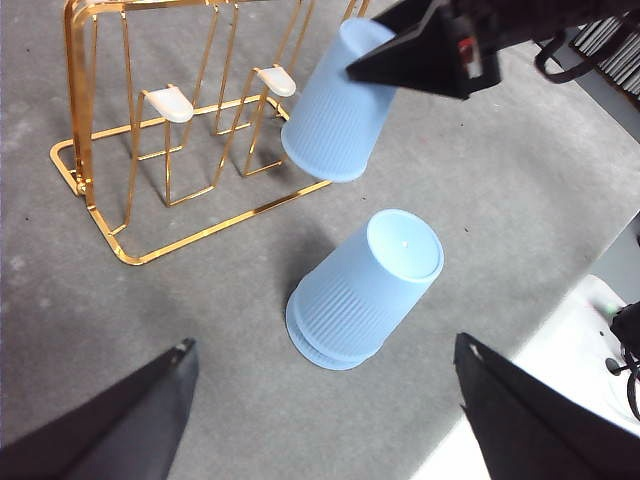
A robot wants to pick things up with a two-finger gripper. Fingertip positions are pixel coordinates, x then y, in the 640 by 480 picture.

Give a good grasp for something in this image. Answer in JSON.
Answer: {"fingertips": [[145, 108], [180, 161]]}

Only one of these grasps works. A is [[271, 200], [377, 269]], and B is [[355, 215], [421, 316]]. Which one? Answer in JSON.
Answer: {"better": "B", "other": "finger_hits_object"}

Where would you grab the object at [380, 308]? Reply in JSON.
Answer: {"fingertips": [[337, 226], [426, 315]]}

